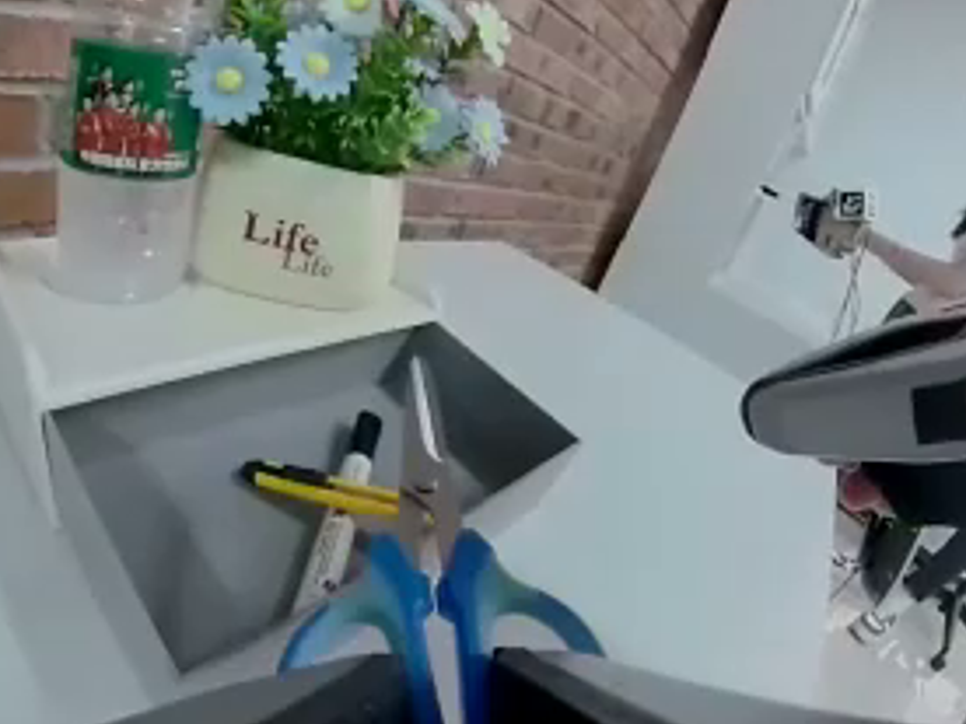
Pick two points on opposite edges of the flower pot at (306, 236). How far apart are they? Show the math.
Actual size ≈ 7.1 cm
Opposite edges: (282, 297), (311, 164)
Size in the image = √((311 - 282)² + (297 - 164)²) = 136 px
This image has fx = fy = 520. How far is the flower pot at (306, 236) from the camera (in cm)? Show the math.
Distance = focal length · actual size / size in the image = 520 · 7.1 / 136 = 27.1 cm
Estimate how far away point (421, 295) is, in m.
0.343
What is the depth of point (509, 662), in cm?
10.2
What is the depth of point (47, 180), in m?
0.352
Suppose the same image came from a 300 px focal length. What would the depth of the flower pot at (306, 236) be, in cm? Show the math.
Distance = focal length · actual size / size in the image = 300 · 7.1 / 136 = 15.7 cm
